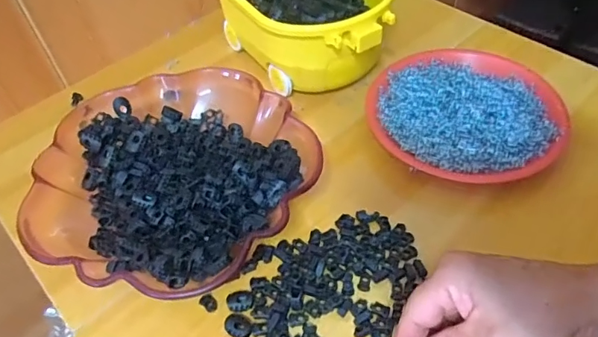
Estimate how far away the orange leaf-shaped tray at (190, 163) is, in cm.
46.2
